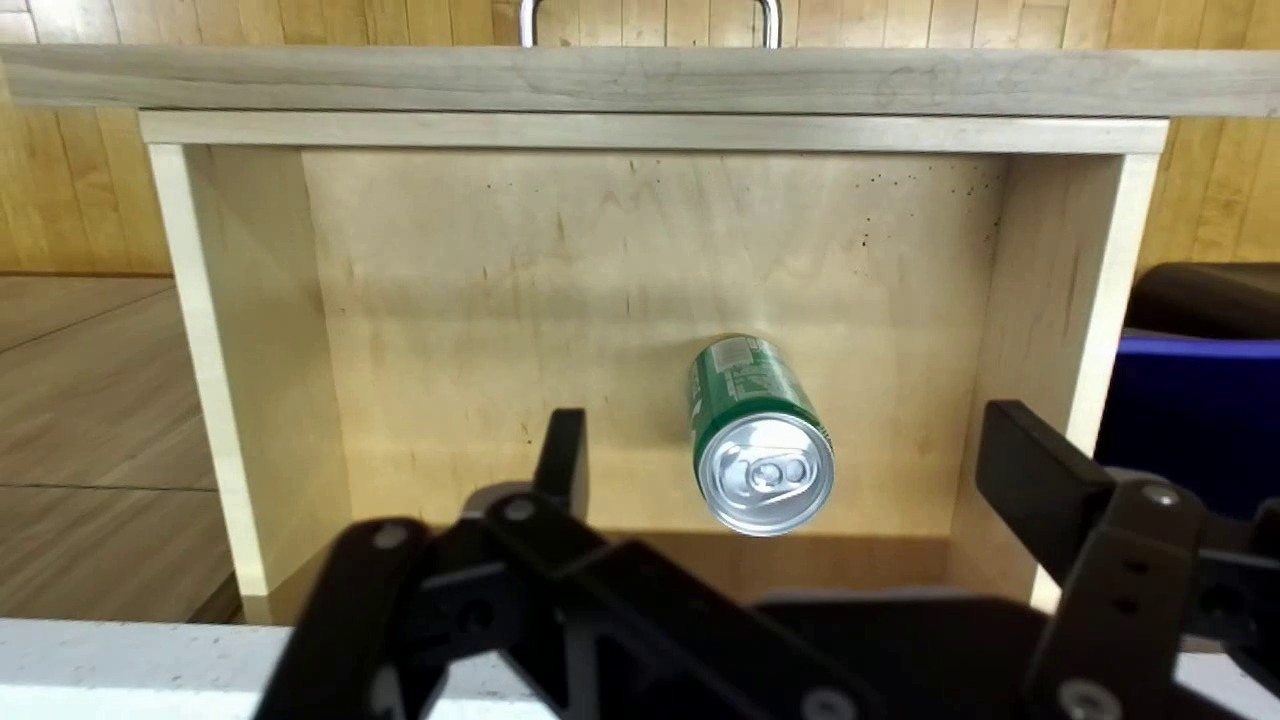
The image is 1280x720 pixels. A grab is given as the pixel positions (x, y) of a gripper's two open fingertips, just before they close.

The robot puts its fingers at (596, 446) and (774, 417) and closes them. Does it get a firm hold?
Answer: No

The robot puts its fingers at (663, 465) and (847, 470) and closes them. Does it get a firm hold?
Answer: Yes

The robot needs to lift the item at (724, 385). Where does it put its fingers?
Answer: [[671, 457], [845, 419]]

